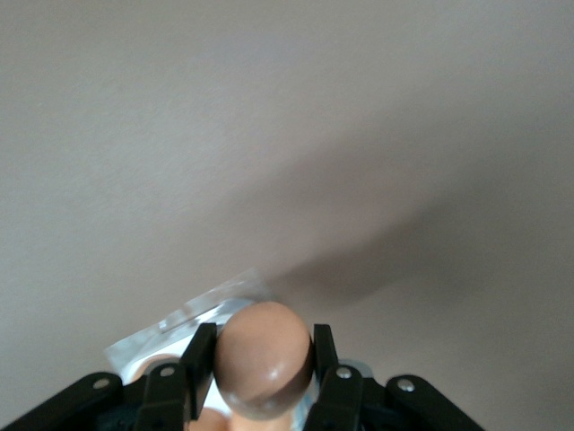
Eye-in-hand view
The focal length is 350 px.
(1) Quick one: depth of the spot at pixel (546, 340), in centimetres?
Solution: I'd say 25.4 centimetres.
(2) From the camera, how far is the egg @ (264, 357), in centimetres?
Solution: Roughly 13.1 centimetres from the viewpoint.
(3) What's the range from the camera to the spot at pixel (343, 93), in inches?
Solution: It's about 9.0 inches away.
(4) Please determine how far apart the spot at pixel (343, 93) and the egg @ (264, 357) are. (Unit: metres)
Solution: They're about 0.172 metres apart.
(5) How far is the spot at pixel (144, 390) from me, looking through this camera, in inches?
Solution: Roughly 4.2 inches from the viewpoint.
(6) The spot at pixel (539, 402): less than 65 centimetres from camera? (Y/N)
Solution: Y
